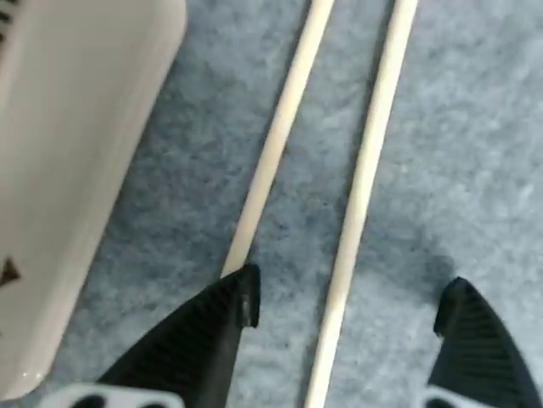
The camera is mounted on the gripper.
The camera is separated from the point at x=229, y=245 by 11 cm.
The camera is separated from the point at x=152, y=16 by 10 cm.
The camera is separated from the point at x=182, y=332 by 9 cm.
